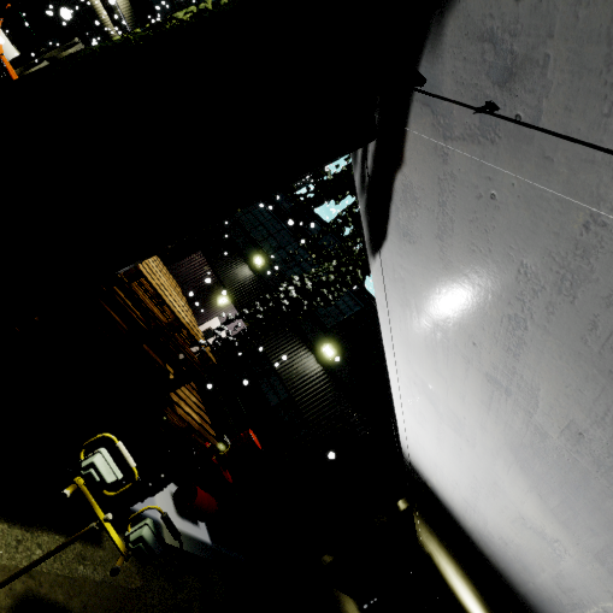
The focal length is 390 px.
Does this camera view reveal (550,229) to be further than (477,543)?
No

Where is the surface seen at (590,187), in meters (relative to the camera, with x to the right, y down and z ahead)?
(1.30, -0.54, 1.75)

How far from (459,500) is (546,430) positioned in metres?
4.38

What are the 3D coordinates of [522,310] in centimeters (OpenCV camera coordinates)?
(148, 3, 259)

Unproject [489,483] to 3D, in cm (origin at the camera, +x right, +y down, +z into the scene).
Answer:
(239, 232, 484)

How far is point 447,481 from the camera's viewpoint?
21.9ft

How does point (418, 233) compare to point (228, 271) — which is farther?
point (228, 271)

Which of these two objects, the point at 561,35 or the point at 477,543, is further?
the point at 477,543

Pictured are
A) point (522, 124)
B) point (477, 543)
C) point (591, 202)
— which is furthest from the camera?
point (477, 543)

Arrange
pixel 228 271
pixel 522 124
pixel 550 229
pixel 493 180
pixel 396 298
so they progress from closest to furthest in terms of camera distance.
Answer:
pixel 522 124 < pixel 550 229 < pixel 493 180 < pixel 396 298 < pixel 228 271

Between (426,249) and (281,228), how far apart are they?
1531 centimetres

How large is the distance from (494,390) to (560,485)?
99 cm

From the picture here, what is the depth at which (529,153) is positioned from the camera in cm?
196

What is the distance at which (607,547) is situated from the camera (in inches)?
122

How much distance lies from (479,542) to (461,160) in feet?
23.9

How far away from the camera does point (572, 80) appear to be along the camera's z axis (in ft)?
5.27

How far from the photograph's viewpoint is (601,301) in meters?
1.99

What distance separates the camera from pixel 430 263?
337cm

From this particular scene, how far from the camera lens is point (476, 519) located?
6.28 m

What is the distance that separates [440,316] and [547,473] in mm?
1731

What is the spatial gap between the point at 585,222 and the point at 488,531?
6056mm

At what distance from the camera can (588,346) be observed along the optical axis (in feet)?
7.28

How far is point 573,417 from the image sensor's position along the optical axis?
266 centimetres
